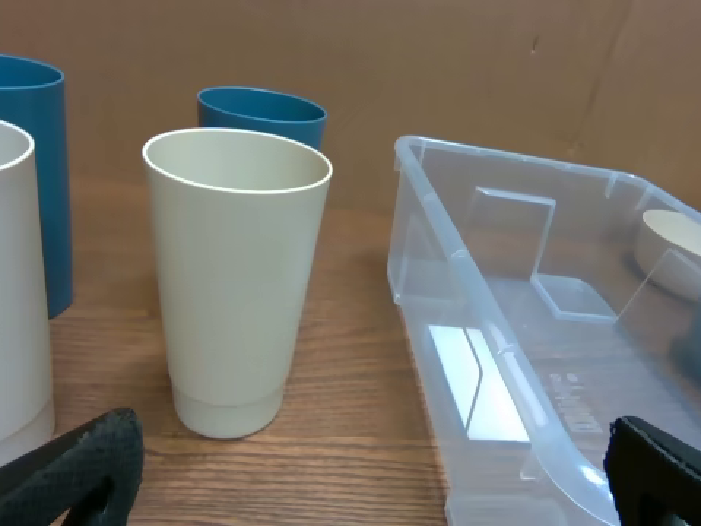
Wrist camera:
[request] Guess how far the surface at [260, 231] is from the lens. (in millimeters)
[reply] 212 millimeters
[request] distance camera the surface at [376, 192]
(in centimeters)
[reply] 61.8 centimeters
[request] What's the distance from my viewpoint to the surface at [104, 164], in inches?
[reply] 22.6 inches
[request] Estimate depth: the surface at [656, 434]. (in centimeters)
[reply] 7.9 centimeters
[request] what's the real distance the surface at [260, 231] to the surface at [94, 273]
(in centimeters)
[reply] 26.9 centimeters
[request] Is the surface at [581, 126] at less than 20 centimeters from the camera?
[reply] no
